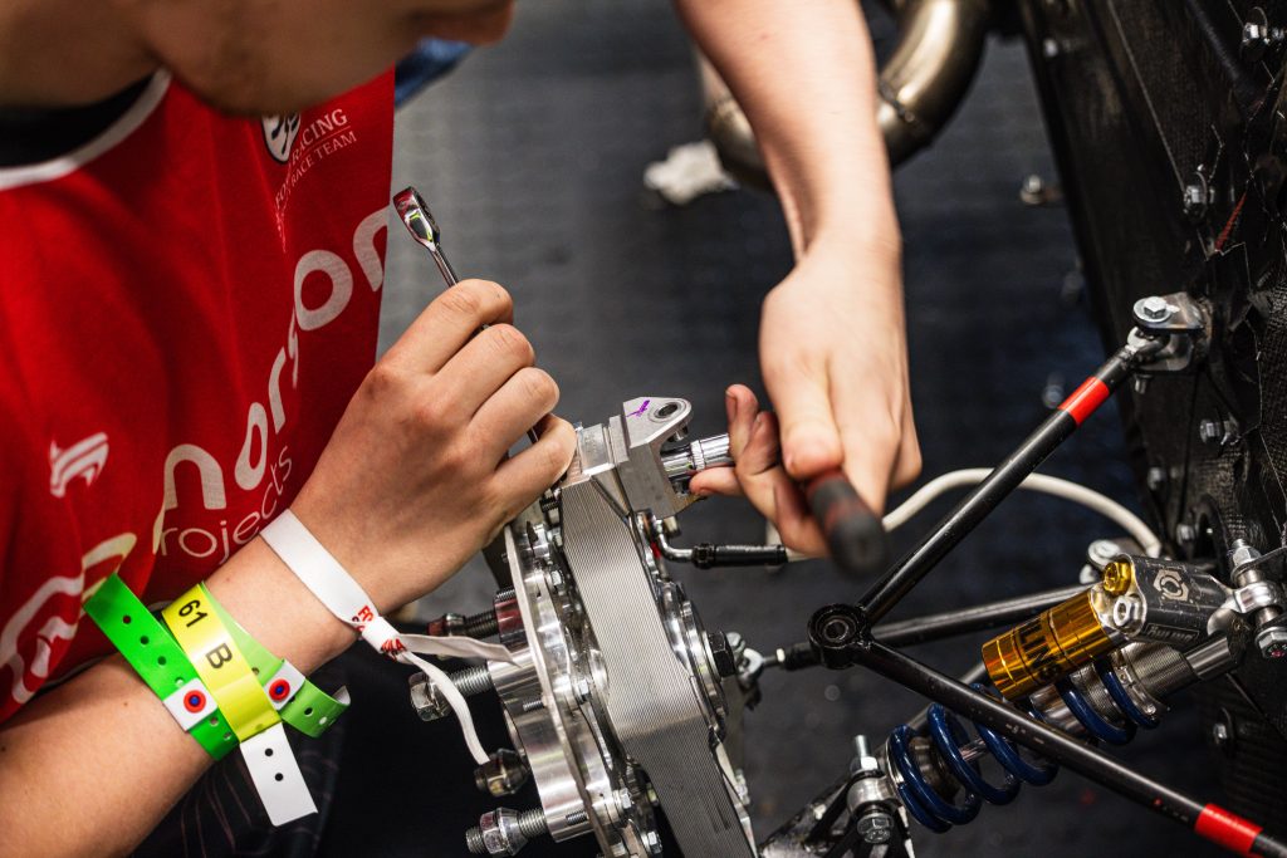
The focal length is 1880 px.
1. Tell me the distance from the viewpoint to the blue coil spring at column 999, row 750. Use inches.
30.9 in
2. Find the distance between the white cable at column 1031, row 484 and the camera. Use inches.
38.2 in
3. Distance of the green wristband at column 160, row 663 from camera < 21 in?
No
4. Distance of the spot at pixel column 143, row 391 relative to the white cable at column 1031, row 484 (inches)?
18.1 in
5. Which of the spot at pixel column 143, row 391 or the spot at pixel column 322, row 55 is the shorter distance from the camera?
The spot at pixel column 322, row 55
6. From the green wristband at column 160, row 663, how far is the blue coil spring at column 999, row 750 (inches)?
13.5 in
